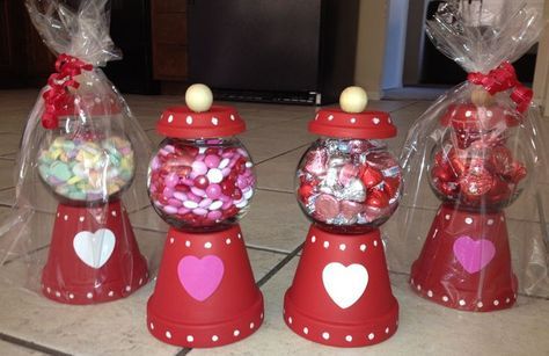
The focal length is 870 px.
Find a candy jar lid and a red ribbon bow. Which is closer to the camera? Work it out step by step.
Candy jar lid: at (199, 117), depth ≈ 80.5 cm
Red ribbon bow: at (61, 88), depth ≈ 91.7 cm
Depths: 80.5 < 91.7
Answer: candy jar lid
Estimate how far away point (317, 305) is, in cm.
85.3
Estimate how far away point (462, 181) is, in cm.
91.8
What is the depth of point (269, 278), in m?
1.000
